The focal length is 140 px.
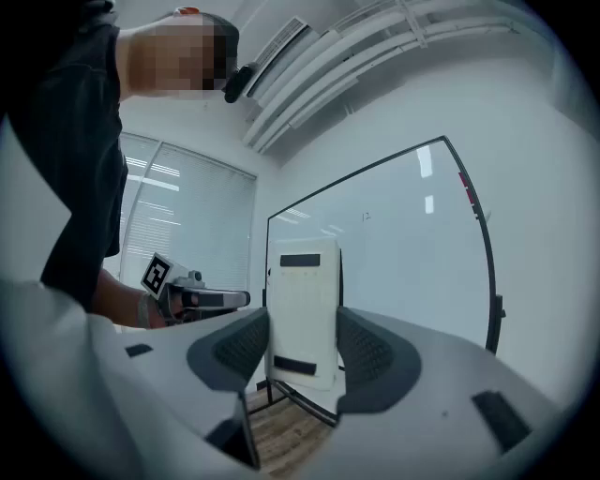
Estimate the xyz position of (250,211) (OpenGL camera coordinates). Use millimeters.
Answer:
(-562, 309, -1522)

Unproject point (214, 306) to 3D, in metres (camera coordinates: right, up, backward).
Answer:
(-0.135, -0.105, -0.189)

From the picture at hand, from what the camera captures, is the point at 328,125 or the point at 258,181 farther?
the point at 258,181

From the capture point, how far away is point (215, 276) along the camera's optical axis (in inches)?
47.52

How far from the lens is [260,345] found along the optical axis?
0.307 ft

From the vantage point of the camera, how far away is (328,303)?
0.099m

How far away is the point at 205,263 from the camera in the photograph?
46.04 inches

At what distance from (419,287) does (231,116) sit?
8.054 feet

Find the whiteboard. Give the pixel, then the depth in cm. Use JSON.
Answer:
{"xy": [403, 253], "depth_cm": 43.7}

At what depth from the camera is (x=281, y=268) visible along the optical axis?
0.109 m

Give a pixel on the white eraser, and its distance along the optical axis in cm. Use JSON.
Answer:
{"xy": [305, 291], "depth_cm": 10.3}

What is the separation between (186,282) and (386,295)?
1.926ft

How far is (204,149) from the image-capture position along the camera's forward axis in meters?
1.215

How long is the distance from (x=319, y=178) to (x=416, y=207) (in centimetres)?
97.4

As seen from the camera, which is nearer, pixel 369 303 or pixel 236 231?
pixel 369 303

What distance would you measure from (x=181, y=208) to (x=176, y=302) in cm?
132.4

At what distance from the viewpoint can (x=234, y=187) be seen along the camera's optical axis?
1431 millimetres

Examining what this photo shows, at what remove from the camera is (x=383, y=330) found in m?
0.062

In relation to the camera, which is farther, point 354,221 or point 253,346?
point 354,221
